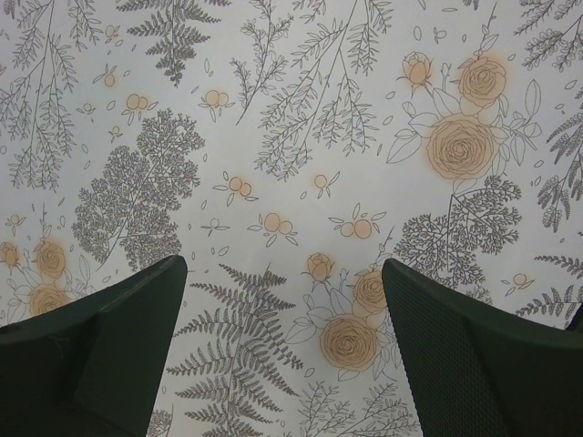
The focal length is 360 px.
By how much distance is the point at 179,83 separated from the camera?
0.25 m

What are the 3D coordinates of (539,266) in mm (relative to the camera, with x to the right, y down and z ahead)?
(159, 28, 219)

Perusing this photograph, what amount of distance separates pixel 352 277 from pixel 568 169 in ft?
0.48

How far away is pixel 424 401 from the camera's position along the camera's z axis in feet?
0.34

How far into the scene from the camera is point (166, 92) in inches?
9.81

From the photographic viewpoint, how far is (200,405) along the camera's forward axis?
0.27 m

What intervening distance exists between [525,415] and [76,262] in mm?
297

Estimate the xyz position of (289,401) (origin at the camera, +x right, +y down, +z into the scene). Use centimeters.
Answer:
(0.4, 13.1, 25.8)

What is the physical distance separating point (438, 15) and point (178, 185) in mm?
200

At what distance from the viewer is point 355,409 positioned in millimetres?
250

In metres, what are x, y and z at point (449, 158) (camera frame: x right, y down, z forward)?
(0.103, -0.039, 0.222)

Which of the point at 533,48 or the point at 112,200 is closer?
the point at 533,48

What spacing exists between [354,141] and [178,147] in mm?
122

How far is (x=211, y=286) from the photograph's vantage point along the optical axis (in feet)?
0.85

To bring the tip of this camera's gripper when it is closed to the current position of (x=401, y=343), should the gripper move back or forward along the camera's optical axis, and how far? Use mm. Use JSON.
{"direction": "back", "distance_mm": 24}

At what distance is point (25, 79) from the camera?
0.27 m

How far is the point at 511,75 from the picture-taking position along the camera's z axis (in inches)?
8.30

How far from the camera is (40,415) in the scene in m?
0.07

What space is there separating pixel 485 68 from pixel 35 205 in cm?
33.3

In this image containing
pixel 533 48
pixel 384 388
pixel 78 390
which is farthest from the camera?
pixel 384 388

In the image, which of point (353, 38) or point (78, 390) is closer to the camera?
point (78, 390)

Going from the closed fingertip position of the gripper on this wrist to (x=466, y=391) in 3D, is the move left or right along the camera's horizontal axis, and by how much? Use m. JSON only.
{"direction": "right", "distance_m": 0.042}

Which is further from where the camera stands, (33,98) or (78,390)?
(33,98)

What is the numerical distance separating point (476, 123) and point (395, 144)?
0.162ft

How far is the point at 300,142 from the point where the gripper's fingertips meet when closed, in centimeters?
11.3

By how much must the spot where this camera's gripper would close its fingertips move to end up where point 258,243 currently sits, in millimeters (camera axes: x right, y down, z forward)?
(-17, -3, 100)

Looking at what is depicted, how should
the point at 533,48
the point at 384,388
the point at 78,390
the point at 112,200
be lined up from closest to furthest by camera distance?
the point at 78,390 < the point at 533,48 < the point at 384,388 < the point at 112,200
